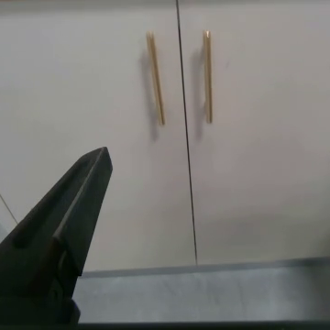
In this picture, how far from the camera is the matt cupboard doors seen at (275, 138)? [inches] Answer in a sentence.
From the viewpoint of this photo, the matt cupboard doors seen at (275, 138) is 21.2 inches away.
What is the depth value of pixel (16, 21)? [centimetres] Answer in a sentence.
From the lens, pixel (16, 21) is about 43.1 centimetres away.
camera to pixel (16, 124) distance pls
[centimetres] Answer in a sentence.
In camera coordinates, pixel (16, 124) has a depth of 53.1 centimetres.
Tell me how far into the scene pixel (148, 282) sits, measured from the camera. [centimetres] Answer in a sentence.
From the lens, pixel (148, 282) is about 84.9 centimetres away.
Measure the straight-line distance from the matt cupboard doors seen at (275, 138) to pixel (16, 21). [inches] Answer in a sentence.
The vector from the matt cupboard doors seen at (275, 138) to pixel (16, 21) has a length of 17.5 inches.
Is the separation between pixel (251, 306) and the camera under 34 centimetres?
no
